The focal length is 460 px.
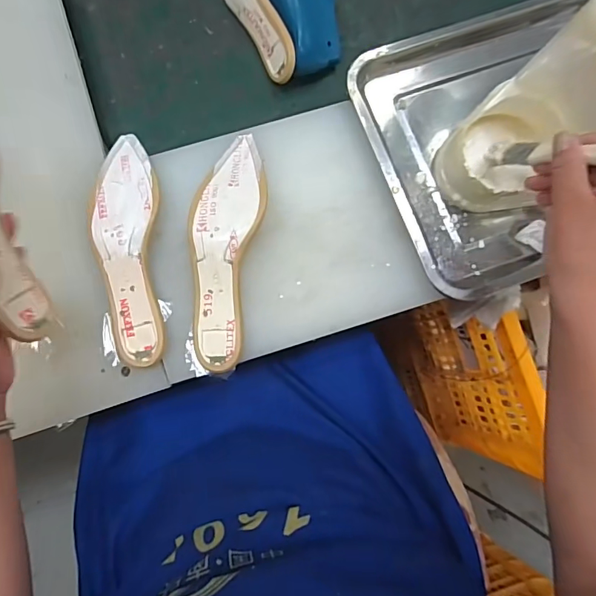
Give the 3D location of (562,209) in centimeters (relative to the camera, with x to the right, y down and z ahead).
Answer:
(19.8, -6.8, 37.7)

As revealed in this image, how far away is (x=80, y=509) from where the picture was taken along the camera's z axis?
1.458ft

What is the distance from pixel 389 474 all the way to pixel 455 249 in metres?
0.24

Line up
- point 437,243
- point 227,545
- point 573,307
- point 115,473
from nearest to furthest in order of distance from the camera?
point 227,545, point 573,307, point 115,473, point 437,243

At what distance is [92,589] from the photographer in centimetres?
39.1

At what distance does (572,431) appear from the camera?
38.5 cm

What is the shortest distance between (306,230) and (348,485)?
0.25 m

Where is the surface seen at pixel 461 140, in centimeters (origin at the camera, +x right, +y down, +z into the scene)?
(15.7, -15.6, 47.3)

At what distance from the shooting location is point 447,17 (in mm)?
619

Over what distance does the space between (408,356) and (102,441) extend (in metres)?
0.70

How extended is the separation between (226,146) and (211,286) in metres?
0.16

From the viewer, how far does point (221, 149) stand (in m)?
0.49

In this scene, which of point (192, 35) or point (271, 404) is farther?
point (192, 35)

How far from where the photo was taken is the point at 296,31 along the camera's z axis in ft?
1.73

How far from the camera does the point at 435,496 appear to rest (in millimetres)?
451

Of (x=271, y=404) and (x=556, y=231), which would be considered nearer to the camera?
(x=556, y=231)

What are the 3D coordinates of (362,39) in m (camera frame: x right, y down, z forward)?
(0.078, -0.332, 0.590)

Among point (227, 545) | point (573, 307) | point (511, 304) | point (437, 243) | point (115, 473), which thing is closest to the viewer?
point (227, 545)

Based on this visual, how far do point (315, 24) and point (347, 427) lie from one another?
0.46 meters

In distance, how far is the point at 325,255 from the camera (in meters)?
0.50

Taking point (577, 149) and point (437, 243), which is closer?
point (577, 149)

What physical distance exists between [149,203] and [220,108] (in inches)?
6.88

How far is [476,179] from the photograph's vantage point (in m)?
0.47
